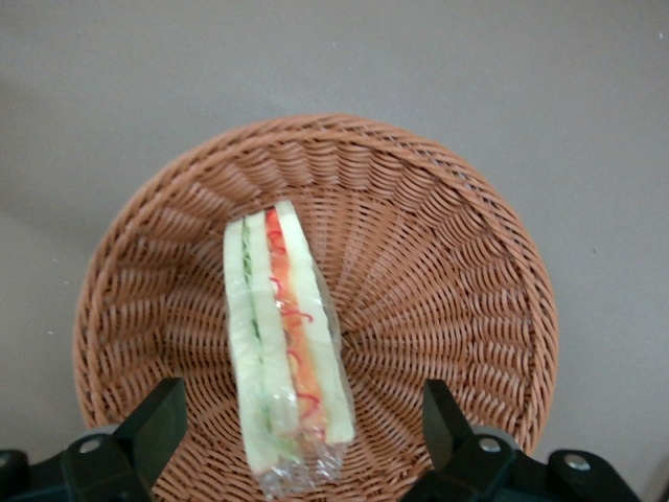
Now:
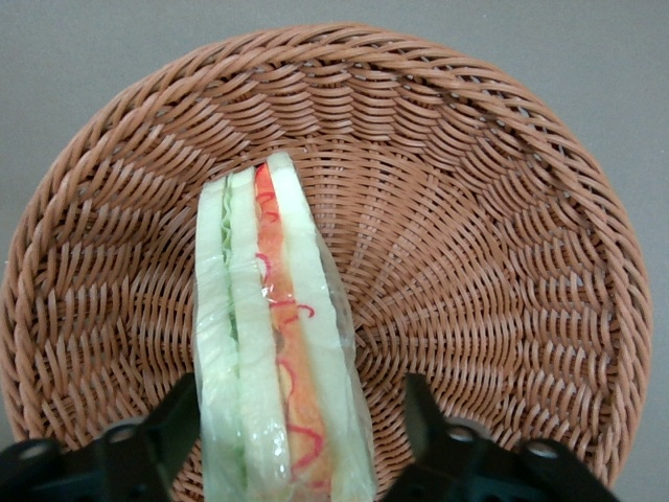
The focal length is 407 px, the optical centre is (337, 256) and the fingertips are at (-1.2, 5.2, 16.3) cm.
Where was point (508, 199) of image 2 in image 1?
[456, 234]
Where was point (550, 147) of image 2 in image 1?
[481, 201]
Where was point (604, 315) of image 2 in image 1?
[525, 320]
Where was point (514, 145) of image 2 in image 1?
[456, 198]
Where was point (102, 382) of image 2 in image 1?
[145, 376]
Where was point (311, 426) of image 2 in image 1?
[312, 392]
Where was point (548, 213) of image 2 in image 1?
[483, 246]
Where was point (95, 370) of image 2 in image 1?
[140, 367]
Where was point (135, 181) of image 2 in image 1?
[176, 222]
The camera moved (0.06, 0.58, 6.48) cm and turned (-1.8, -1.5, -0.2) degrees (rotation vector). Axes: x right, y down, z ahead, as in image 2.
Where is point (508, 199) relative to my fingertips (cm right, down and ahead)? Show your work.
Match in image 1: (456, 234)
Lens distortion: small
Corrected for the turn = (456, 234) rotated by (1.8, 1.5, 0.2) degrees = (468, 221)
Parallax in x = 468 − 508 = -40 px
Pixels from centre = 468 − 337 = 131 px
Depth = (focal length × move right − pixels from centre × move ahead) ÷ parallax = (407 × 0.06 − 131 × 6.48) ÷ (-40) = (24.42 − 848.88) ÷ (-40) = -824.46 ÷ (-40) = 20.6 cm
Right of the camera = (x − centre x) × depth ÷ focal length = (508 − 337) × 20.6 ÷ 407 = 8.7 cm
Down from the camera = (y − centre y) × depth ÷ focal length = (199 − 256) × 20.6 ÷ 407 = -2.9 cm
Offset = (right, down, depth) − fingertips = (8.7, -2.9, 20.6) − (-1.2, 5.2, 16.3) = (9.9, -8.1, 4.3) cm
If I closed now, would that point be between the fingertips? no
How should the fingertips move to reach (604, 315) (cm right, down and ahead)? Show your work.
Match in image 1: (525, 320)
Lens distortion: small
Corrected for the turn = (525, 320) rotated by (1.8, 1.5, 0.2) degrees = (537, 308)
Parallax in x = 537 − 604 = -67 px
Pixels from centre = 537 − 337 = 200 px
Depth = (focal length × move right − pixels from centre × move ahead) ÷ parallax = (407 × 0.06 − 200 × 6.48) ÷ (-67) = (24.42 − 1296) ÷ (-67) = -1271.58 ÷ (-67) = 19.0 cm
Right of the camera ≈ 12.6 cm
Down from the camera ≈ 2.8 cm
Offset = (right, down, depth) − fingertips = (12.6, 2.8, 19.0) − (-1.2, 5.2, 16.3) = (13.8, -2.4, 2.7) cm
If I closed now, would that point be between the fingertips? no
